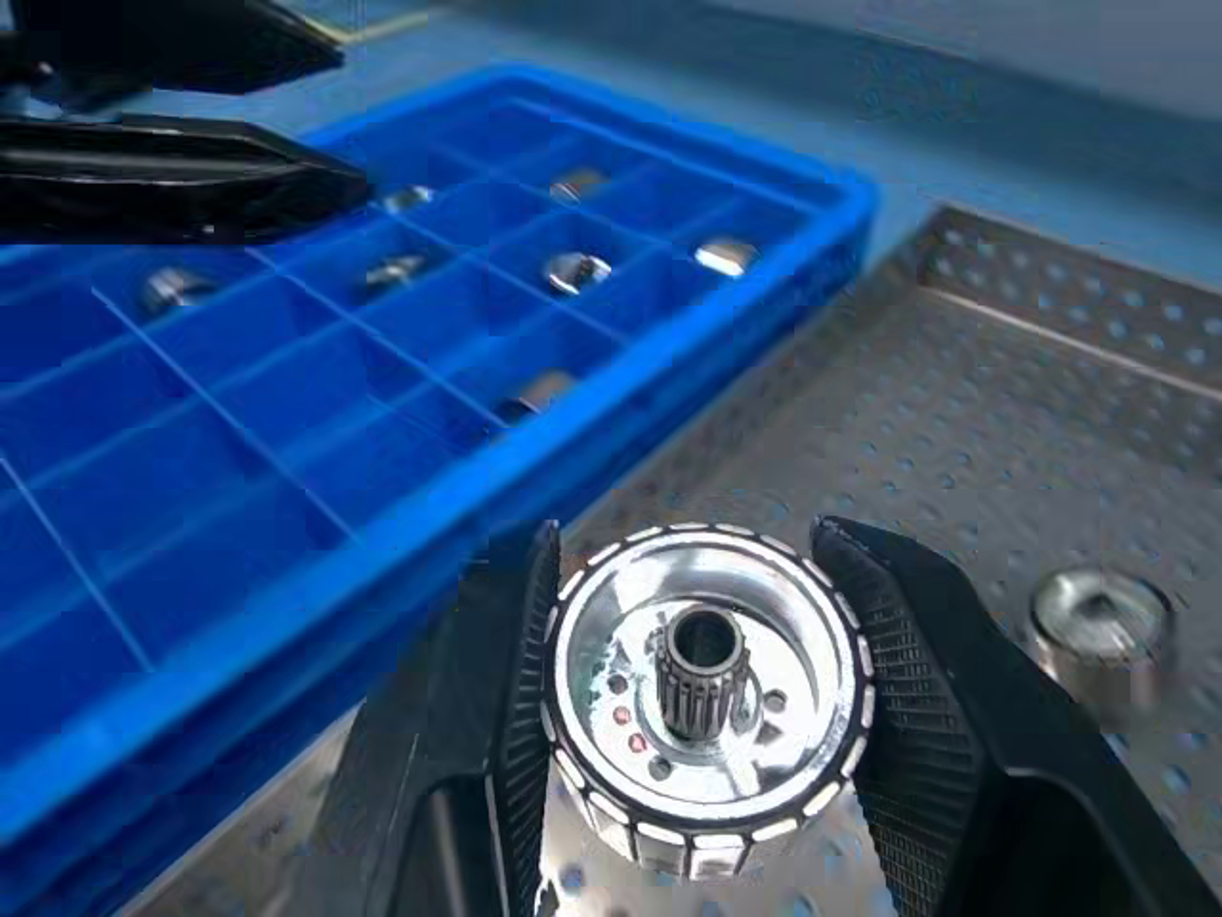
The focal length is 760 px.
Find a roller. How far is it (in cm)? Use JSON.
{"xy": [701, 702], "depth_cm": 7.8}
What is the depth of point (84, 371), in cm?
28.3
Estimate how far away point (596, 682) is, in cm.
8.8
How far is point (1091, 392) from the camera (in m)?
0.302
